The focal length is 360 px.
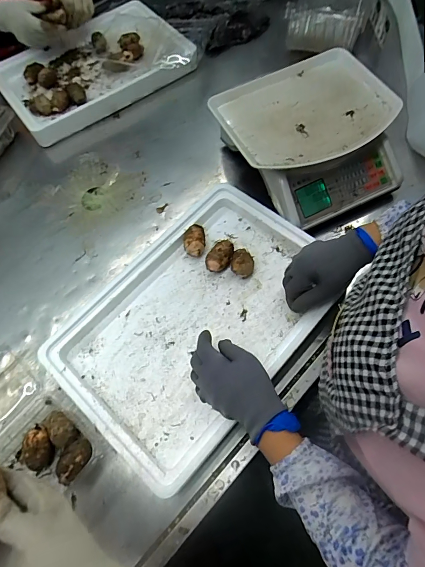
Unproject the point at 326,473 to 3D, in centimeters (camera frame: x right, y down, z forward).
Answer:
(11.6, 19.2, 36.4)

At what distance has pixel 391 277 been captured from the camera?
0.305 metres

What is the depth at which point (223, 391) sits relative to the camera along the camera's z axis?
16.98 inches

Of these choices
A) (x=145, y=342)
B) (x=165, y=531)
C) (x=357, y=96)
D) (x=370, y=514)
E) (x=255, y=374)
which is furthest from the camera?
(x=357, y=96)

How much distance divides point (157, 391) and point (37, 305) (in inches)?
11.85

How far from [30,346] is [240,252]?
0.406 metres

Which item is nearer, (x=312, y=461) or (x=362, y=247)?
(x=312, y=461)

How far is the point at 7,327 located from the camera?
656mm

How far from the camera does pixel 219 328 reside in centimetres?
59.5

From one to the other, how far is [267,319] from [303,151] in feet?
0.963

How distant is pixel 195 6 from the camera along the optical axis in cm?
94.0

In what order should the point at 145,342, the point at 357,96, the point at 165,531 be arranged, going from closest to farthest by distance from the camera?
the point at 165,531 < the point at 145,342 < the point at 357,96

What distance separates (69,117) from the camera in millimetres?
823

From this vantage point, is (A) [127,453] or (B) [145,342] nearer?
(A) [127,453]

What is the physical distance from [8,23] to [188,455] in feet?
3.262

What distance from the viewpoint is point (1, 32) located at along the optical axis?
869 mm

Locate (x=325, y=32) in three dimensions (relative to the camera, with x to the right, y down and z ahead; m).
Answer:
(0.252, -0.562, 0.806)

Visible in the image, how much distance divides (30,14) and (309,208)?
76.1 cm

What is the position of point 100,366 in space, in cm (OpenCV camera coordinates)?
(-18.2, 13.5, 58.6)

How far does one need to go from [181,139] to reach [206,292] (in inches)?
16.31

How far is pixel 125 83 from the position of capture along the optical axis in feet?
2.837

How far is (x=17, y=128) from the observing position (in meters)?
0.852
